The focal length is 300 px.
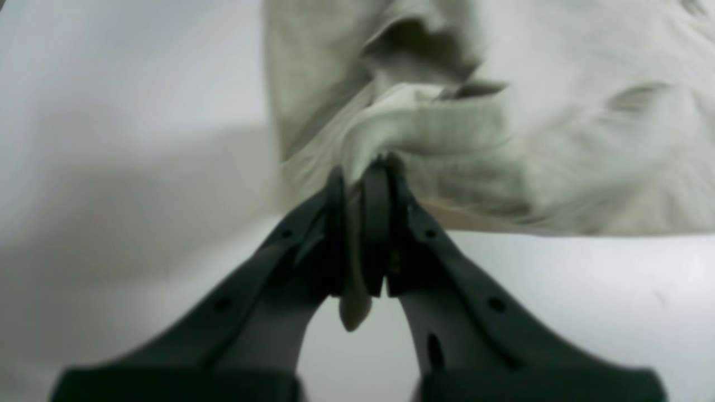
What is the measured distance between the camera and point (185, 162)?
0.668 ft

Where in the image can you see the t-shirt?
(559, 139)

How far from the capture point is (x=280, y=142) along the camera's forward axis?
20.6 centimetres

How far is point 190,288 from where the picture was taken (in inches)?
7.49

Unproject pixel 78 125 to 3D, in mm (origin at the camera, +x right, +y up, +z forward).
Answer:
(-192, 53, 201)

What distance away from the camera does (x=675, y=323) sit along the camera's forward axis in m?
0.191

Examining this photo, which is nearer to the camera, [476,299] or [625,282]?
[476,299]

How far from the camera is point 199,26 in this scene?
0.731 feet

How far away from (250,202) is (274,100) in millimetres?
73

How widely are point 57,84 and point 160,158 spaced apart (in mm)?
92

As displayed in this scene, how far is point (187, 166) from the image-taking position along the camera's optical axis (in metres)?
0.203

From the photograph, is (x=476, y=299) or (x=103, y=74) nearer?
(x=476, y=299)

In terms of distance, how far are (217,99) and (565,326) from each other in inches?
10.88

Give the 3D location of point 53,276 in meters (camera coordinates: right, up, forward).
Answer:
(-0.191, -0.044, 0.184)

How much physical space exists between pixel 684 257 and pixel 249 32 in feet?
1.114

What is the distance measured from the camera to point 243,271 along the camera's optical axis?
71 millimetres

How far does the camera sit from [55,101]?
0.204 metres
